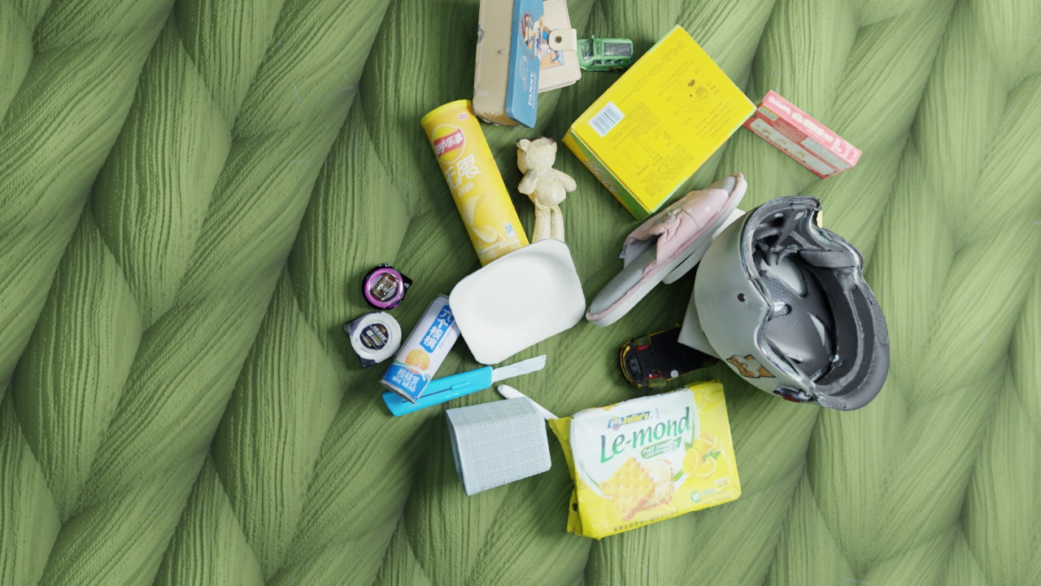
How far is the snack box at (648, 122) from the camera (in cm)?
99.5
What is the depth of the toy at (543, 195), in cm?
97.8
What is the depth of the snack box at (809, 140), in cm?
101.8
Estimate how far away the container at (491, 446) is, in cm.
93.1
